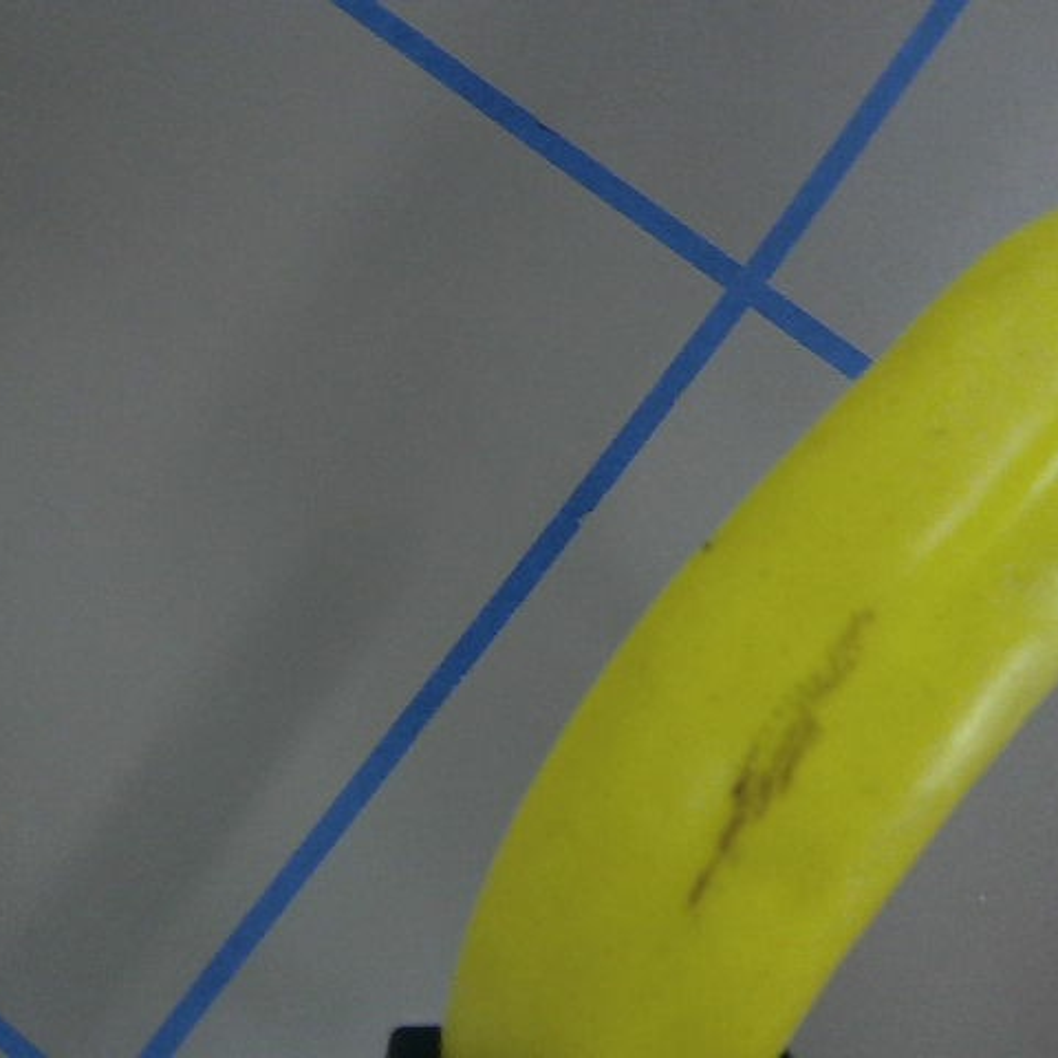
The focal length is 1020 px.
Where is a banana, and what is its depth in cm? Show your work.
Location: (794, 717)
Edge pixels: (719, 531), (998, 750)
Size in pixels = sqrt((998 - 719)^2 + (750 - 531)^2) = 355 px
True size: about 3.6 cm
Depth = focal length * true size / size in pixels = 1020 * 3.6 / 355 = 10.3 cm
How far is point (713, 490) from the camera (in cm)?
36.8
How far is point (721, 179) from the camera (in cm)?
36.9
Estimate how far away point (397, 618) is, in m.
0.379
